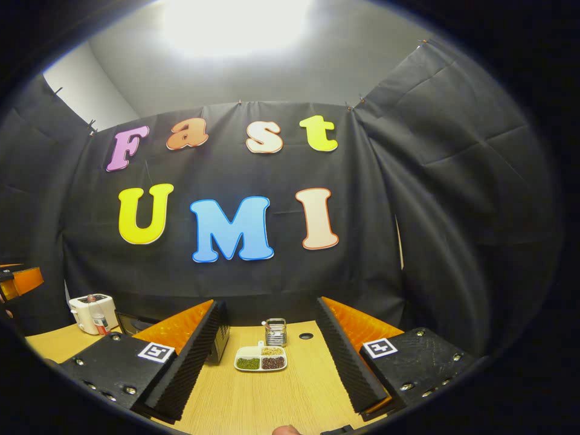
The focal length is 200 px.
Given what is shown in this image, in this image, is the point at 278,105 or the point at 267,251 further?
the point at 278,105

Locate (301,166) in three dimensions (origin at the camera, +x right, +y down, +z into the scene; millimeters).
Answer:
(60, -273, 884)

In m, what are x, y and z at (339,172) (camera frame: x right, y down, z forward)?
(0.248, -0.251, 0.912)

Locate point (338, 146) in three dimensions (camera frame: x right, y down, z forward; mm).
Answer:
(274, -433, 962)

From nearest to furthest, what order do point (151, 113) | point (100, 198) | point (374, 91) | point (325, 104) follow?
point (100, 198), point (374, 91), point (325, 104), point (151, 113)

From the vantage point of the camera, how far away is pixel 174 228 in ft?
2.34

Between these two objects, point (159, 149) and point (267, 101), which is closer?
point (159, 149)

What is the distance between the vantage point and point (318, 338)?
55.3 cm

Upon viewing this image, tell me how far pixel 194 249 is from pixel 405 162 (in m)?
1.06

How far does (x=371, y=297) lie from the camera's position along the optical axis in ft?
2.51

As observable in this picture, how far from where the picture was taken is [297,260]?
0.77 metres

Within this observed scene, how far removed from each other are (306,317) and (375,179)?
2.663 ft

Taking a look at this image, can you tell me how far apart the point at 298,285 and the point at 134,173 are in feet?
3.31

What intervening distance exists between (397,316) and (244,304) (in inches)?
29.39

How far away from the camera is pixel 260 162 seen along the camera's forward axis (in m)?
0.85

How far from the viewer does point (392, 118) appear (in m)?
0.81

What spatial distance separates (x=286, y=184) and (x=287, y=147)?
0.23 m

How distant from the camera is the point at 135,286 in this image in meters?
0.62

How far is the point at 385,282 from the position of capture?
77.4 cm

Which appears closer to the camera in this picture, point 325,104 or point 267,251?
point 267,251

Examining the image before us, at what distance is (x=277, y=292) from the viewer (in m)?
0.73

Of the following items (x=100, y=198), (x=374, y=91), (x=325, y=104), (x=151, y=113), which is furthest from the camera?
(x=151, y=113)

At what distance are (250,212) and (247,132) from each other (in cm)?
49.7
